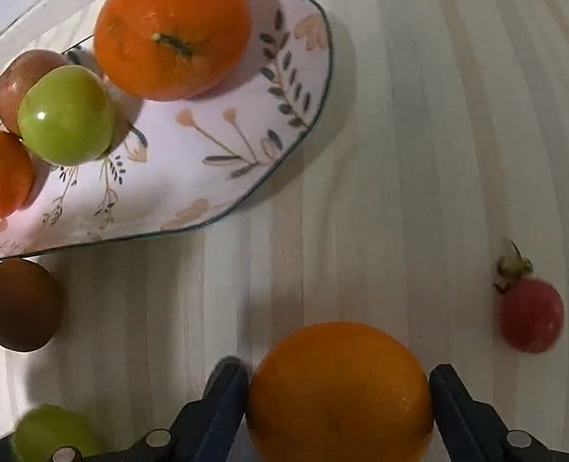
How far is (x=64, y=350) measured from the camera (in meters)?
0.18

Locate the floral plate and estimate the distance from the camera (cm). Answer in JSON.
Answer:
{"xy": [239, 123], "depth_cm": 16.6}

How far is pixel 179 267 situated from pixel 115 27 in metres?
0.12

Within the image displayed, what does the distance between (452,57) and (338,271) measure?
0.439ft

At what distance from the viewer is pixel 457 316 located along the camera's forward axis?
130 mm

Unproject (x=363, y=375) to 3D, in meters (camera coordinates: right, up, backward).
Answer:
(0.023, -0.042, -0.094)

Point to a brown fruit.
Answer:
(17, 81)

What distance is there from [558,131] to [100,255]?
260 mm

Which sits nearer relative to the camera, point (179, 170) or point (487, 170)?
point (487, 170)

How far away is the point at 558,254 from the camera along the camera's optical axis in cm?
12.3

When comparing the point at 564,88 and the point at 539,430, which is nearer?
the point at 539,430

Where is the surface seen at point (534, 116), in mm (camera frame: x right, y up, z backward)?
(126, 66, -140)

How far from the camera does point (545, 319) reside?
4.01 inches

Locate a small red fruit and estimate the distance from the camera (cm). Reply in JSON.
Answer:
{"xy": [531, 315], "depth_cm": 10.6}

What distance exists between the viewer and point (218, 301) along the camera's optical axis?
0.514 ft

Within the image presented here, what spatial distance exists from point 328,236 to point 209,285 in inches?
2.34

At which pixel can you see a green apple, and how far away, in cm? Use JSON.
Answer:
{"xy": [67, 115], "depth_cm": 15.0}

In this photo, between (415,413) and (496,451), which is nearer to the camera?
(496,451)

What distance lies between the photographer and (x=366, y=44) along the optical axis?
17.1cm

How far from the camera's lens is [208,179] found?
0.529ft

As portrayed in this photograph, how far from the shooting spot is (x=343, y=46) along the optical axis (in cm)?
17.4
